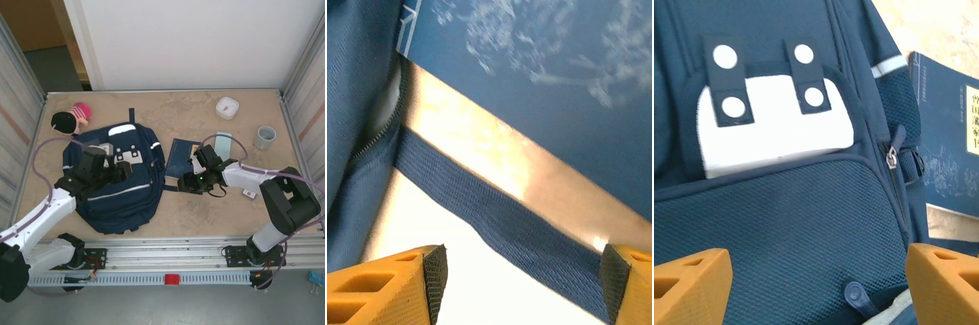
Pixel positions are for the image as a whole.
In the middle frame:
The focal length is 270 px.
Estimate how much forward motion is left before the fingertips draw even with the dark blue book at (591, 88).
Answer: 0.5in more.
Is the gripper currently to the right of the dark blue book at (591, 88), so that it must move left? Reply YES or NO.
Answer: NO
